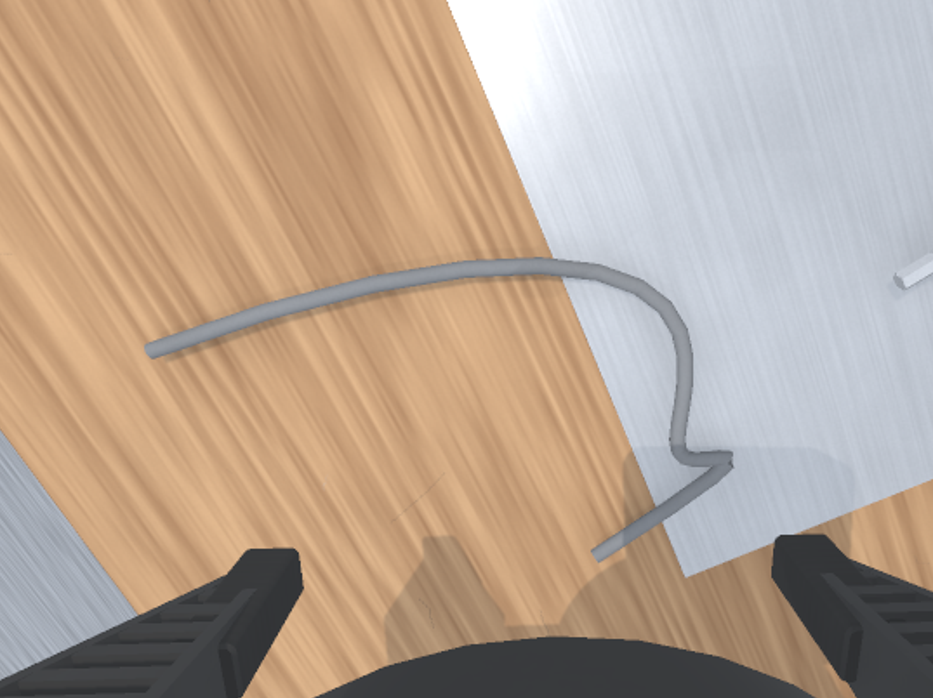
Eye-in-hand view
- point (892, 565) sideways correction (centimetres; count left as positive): -11
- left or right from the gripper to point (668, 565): right
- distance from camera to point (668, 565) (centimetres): 20
